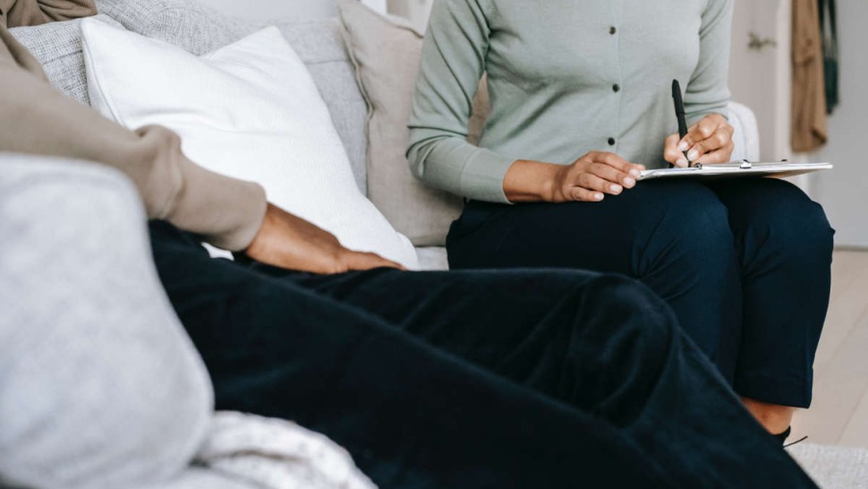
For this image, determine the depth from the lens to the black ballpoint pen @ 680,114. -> about 2.04 metres
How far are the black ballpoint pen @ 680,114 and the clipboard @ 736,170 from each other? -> about 0.23 metres
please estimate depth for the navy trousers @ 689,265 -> about 1.85 metres
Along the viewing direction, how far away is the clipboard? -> about 1.83 metres
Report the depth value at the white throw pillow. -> about 1.93 metres
